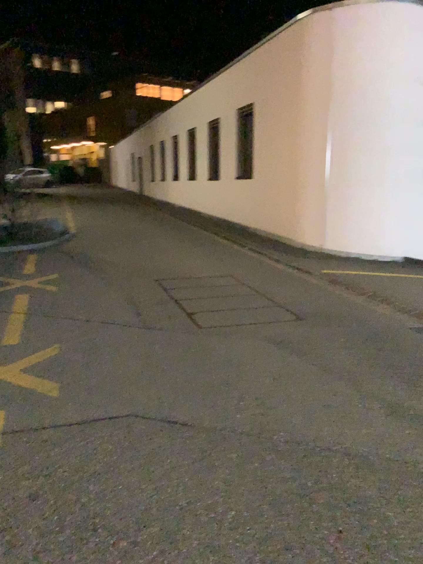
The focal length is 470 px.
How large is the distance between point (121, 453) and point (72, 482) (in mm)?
312

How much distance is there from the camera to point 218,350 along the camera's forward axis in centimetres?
407

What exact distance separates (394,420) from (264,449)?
93 centimetres

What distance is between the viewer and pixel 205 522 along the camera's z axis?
2066 mm

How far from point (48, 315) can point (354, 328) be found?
316cm

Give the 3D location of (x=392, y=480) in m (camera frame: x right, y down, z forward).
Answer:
(0.93, 1.05, 2.40)

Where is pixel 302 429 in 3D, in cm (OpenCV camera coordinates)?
(56, 94, 285)

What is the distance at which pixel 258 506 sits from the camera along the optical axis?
2.18 metres

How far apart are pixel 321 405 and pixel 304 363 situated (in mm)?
718

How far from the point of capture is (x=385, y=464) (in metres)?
2.52

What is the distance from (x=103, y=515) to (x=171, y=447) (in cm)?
61

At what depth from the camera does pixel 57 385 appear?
330cm

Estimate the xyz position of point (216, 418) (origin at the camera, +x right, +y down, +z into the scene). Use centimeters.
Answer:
(3, 90, 294)

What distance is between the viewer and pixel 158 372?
359cm

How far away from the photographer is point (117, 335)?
4.35 m

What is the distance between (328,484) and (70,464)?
1327 millimetres

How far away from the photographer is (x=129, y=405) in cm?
307

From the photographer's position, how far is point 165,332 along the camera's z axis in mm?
4473
